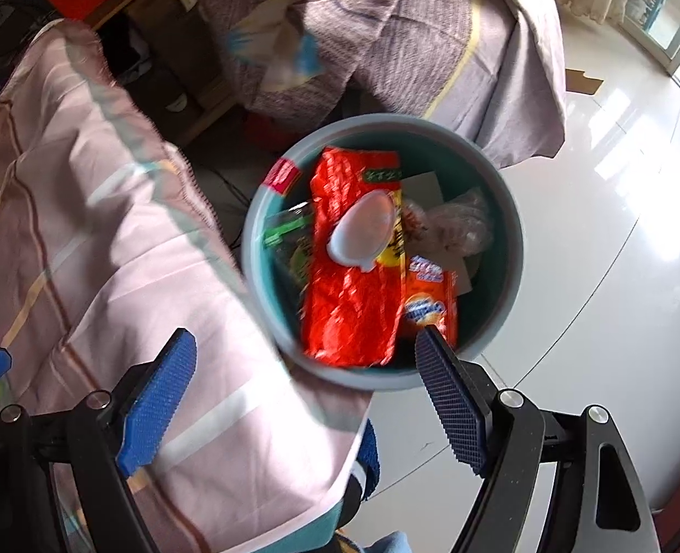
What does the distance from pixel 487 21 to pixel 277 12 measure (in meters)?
0.231

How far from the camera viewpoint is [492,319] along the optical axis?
24.4 cm

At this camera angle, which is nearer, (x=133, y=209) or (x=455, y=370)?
(x=455, y=370)

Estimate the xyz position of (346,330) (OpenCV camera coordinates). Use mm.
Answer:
(5, 42, 261)

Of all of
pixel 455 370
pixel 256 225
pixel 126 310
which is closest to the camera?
pixel 455 370

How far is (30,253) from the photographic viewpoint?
0.240 metres

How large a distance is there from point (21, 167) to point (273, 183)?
31.6 cm

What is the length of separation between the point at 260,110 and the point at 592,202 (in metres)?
0.836

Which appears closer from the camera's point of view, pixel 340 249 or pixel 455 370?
pixel 455 370

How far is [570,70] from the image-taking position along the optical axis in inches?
16.63

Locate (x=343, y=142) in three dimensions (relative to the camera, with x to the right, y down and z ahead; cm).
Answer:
(0.5, -12.6, 30.1)

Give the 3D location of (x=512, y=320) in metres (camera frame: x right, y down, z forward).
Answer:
(0.372, 0.099, 0.656)

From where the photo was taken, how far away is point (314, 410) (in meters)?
0.232

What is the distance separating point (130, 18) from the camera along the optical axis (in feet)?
1.124

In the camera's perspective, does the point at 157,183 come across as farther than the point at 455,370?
Yes

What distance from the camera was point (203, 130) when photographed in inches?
26.15

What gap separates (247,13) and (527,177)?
71.9 centimetres

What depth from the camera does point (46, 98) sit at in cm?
24.1

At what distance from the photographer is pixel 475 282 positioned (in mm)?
288

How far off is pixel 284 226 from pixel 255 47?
0.630 ft

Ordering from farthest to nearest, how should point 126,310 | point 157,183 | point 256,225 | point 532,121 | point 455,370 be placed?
1. point 532,121
2. point 256,225
3. point 157,183
4. point 126,310
5. point 455,370

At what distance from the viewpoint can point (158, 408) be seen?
8.1cm

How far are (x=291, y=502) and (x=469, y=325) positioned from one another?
0.189m
